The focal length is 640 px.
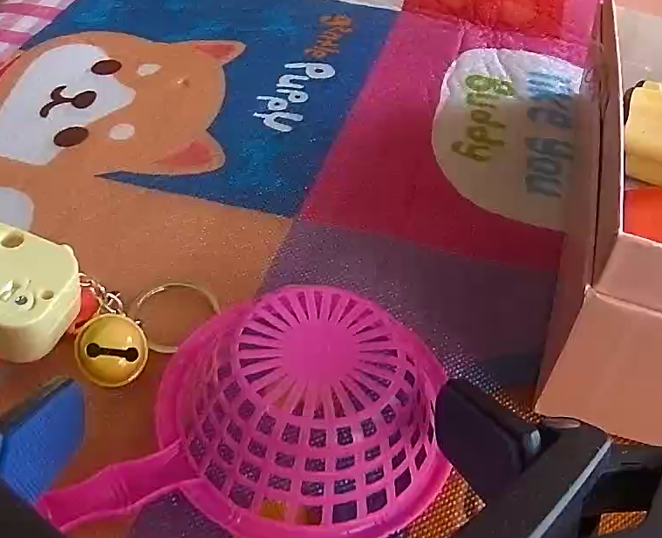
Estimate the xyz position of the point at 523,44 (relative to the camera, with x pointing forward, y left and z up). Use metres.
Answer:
(0.346, -0.113, 0.126)

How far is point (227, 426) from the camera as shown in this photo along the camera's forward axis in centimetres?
13.9

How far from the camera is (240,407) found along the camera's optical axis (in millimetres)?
135

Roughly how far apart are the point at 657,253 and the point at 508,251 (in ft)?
0.313

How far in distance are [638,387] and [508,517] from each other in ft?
0.347

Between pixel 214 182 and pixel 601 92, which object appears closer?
pixel 601 92

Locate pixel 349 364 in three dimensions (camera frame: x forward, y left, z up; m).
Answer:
(0.140, -0.004, -0.021)

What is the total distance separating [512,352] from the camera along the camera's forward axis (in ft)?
0.642

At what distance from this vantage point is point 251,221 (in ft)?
0.772

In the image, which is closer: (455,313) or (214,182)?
(455,313)

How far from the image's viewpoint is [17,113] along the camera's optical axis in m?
0.288

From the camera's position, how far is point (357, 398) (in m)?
0.135

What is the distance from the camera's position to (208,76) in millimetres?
311

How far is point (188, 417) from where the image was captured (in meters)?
0.160

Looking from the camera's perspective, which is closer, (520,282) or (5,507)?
(5,507)

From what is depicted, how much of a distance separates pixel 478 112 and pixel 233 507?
8.43 inches

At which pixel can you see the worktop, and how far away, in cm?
(335, 164), 26.1 cm

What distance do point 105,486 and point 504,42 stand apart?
30.8 cm
